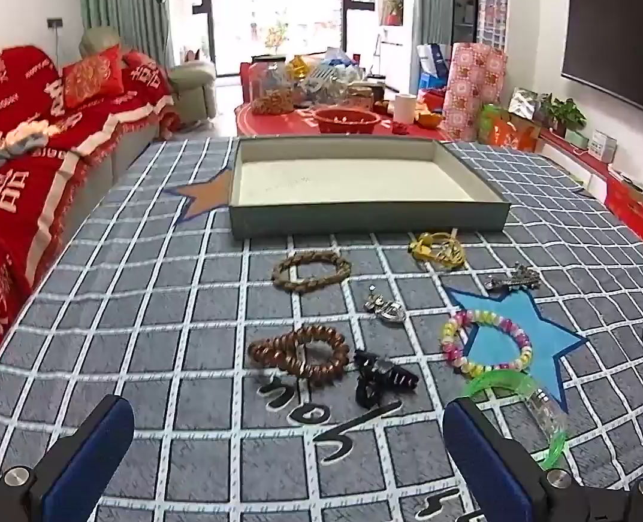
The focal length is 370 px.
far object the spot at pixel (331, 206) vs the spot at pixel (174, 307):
spot at pixel (331, 206)
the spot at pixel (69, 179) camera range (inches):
37.5
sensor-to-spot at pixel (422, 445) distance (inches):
7.0
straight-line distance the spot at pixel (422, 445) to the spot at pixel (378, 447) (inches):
1.0
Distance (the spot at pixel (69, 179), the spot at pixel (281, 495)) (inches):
46.4
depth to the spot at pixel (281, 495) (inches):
6.0
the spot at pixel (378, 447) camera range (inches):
7.0
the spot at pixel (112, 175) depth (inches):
54.1
